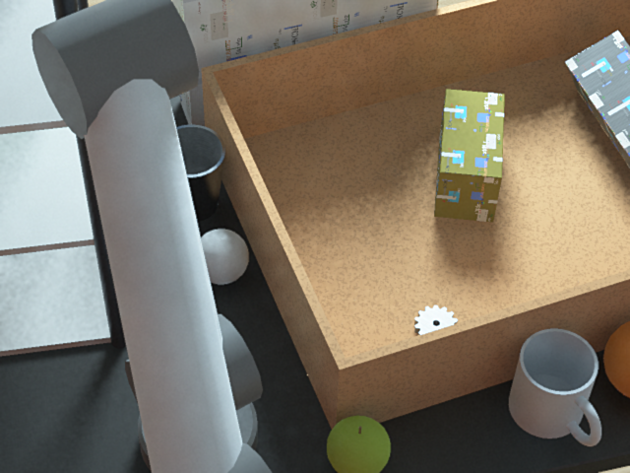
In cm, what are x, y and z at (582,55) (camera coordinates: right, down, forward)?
(30.1, -20.4, 155.8)

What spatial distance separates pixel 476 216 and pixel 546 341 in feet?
0.680

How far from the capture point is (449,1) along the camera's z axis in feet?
8.876

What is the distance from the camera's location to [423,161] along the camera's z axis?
5.067ft

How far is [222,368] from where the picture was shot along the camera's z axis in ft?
3.173

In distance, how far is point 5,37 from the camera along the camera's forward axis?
1188mm

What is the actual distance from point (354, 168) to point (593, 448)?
0.413m

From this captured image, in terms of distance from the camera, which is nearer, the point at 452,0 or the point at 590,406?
the point at 590,406

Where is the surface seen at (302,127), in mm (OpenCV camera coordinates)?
(-14, -124, 1572)

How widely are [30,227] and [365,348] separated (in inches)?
14.04

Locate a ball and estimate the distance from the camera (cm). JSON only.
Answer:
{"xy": [224, 255], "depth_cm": 139.7}

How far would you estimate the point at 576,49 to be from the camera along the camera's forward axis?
65.24 inches

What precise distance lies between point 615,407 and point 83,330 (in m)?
0.534

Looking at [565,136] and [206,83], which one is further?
[565,136]

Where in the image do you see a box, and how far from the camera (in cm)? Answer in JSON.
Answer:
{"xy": [470, 156], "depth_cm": 145.1}

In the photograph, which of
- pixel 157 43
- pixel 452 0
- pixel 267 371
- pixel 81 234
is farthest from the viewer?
pixel 452 0

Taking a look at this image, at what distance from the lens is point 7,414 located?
4.388 feet

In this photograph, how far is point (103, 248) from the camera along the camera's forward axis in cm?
125.7

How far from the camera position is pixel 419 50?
155.5 centimetres
